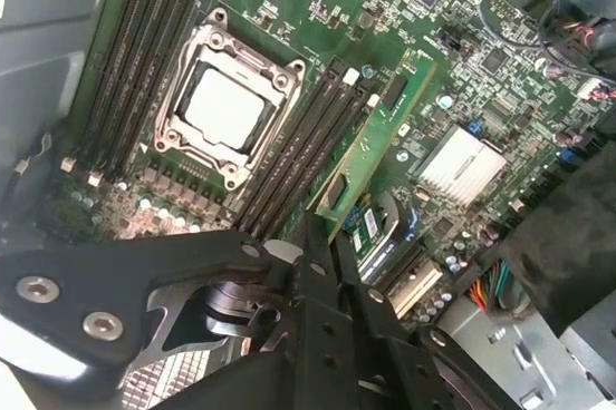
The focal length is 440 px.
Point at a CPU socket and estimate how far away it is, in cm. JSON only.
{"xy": [228, 105], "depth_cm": 28.9}
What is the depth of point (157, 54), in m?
0.280
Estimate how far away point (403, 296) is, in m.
0.361
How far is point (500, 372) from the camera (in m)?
0.299
